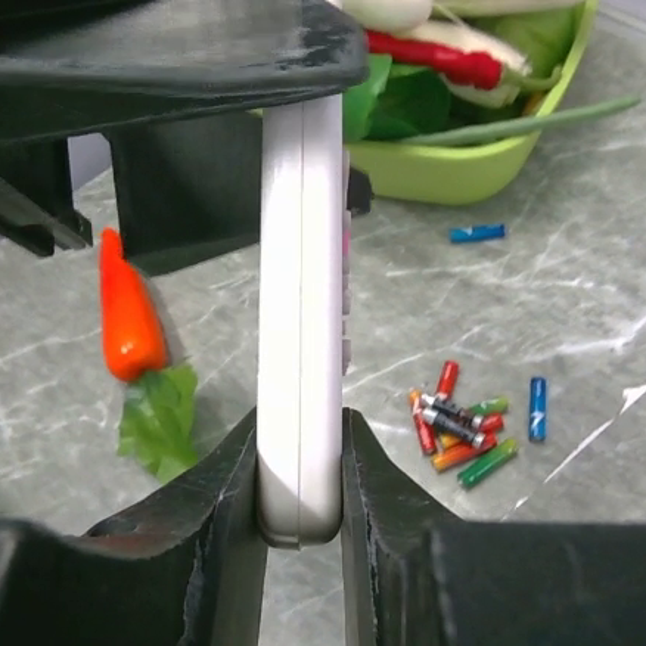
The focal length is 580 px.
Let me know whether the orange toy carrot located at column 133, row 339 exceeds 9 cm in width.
No.
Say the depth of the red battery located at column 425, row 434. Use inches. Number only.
15.1
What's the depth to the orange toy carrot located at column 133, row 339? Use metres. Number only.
0.434
